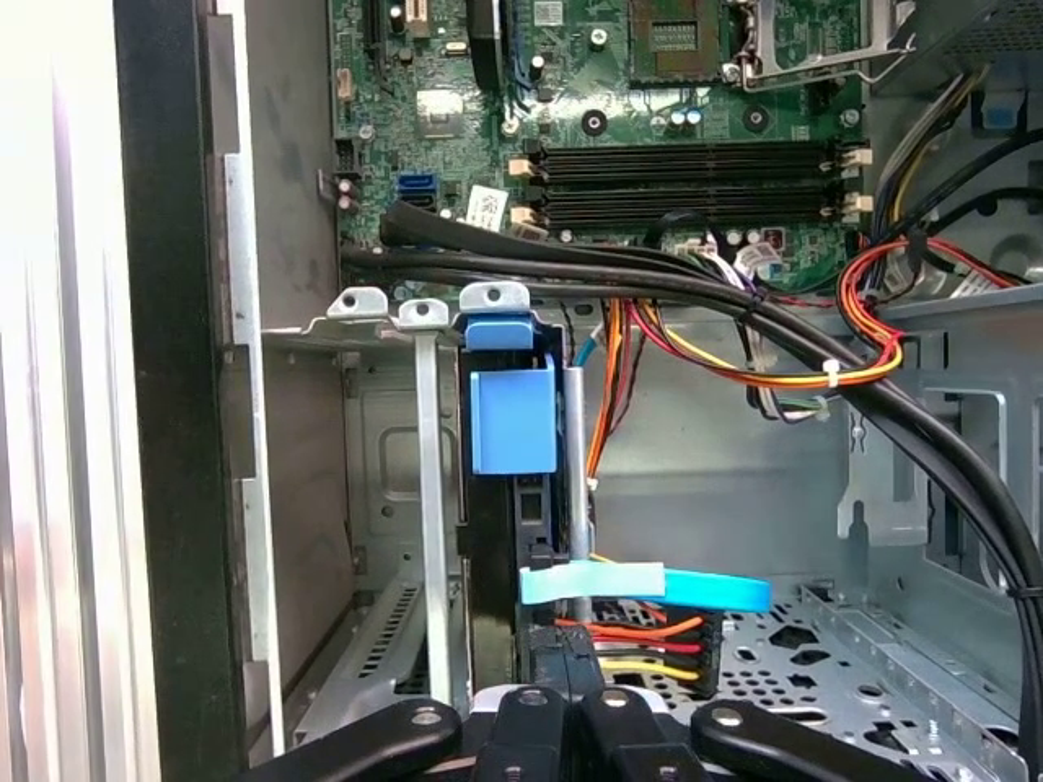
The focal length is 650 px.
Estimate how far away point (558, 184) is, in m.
0.29
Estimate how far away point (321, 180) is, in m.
0.28
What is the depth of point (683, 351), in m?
0.23
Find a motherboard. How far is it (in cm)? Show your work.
Location: (559, 121)
Endpoints: (336, 144), (858, 144)
Size in pixels = 858 − 336 = 522 px
Physical size ≈ 23.5 cm
Depth = focal length × physical size / size in pixels = 650 × 23.5 / 522 = 29.3 cm
